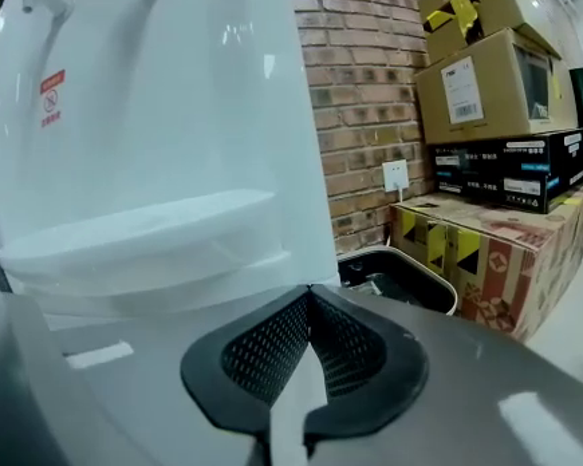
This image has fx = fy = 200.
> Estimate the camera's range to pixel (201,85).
98mm
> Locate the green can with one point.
This photo doesn't show any green can.
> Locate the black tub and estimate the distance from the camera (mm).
(413,275), 385mm
